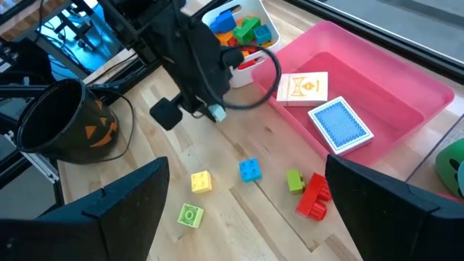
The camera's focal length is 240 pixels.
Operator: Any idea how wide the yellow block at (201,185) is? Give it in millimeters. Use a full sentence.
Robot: A gripper closing on the yellow block at (201,185) needs an opening of about 37 mm.
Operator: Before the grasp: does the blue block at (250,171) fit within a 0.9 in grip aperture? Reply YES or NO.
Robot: NO
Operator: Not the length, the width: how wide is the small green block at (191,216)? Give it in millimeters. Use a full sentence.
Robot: From the image, the width of the small green block at (191,216) is estimated at 36 mm.
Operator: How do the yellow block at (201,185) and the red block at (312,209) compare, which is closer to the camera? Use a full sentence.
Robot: Looking at the yellow block at (201,185) and the red block at (312,209), the camera sits closer to the red block.
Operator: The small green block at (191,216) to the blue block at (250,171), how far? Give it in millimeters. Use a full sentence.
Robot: The real-world distance between the small green block at (191,216) and the blue block at (250,171) is approximately 126 mm.
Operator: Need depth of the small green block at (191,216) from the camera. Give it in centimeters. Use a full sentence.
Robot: The small green block at (191,216) has a depth from the camera of 40.0 cm.
